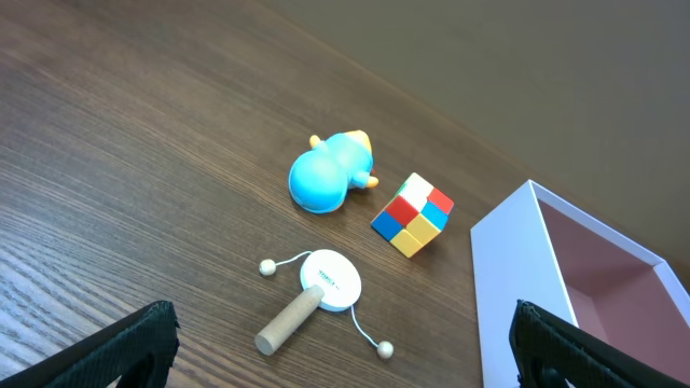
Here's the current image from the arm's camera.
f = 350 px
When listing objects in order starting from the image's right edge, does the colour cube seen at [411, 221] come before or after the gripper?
before
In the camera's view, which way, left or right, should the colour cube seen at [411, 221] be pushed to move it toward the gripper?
left
